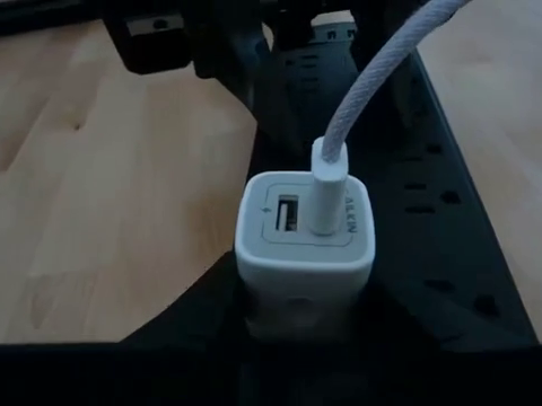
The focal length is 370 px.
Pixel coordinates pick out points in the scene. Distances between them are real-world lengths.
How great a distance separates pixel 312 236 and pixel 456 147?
0.12 meters

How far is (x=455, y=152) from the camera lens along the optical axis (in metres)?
0.17

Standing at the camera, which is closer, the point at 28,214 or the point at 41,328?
the point at 41,328

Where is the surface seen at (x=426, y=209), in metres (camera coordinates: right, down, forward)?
(0.063, 0.003, 0.150)

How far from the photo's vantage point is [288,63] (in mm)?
222

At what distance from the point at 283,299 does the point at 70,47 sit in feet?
1.41

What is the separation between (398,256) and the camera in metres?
0.14

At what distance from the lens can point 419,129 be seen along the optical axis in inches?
6.97

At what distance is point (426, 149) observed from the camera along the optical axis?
170 millimetres

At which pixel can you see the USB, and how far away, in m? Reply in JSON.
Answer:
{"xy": [374, 78], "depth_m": 0.081}

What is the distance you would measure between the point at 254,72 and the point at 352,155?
0.06 meters

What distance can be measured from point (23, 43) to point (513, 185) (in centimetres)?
51.6

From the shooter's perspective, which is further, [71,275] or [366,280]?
[71,275]

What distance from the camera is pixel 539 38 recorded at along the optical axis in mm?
289

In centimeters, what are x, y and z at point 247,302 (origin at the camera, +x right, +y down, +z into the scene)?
(-0.6, 2.4, 8.9)

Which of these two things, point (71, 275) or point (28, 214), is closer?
point (71, 275)

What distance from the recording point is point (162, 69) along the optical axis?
0.575ft

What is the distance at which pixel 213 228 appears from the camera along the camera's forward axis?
0.19m

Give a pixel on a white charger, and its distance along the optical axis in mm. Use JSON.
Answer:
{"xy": [304, 244], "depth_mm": 83}
